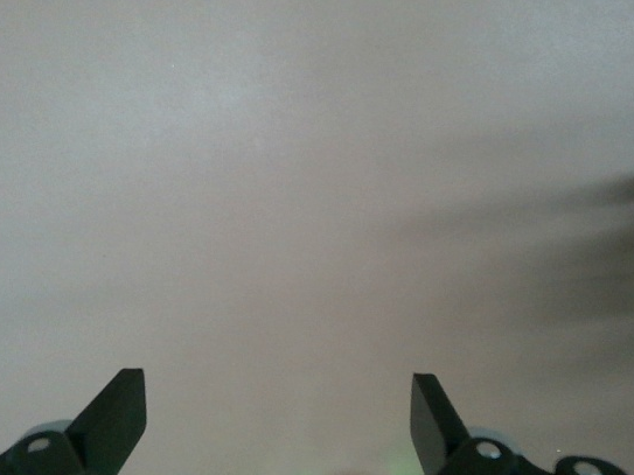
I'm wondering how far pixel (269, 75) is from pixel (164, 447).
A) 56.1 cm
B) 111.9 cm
A
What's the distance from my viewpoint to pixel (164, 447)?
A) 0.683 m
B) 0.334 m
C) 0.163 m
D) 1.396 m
A
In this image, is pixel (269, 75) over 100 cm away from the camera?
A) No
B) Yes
A
